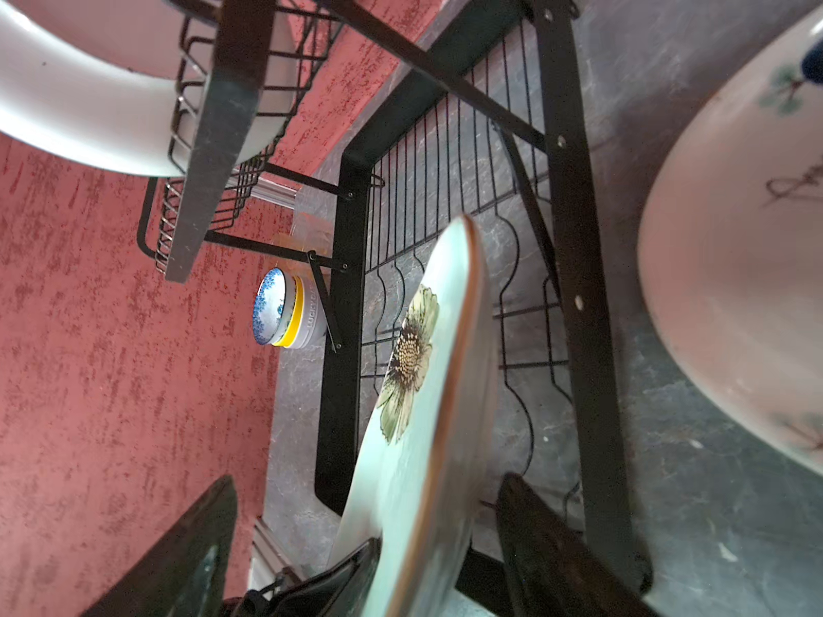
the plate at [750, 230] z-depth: 162 mm
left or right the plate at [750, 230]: right
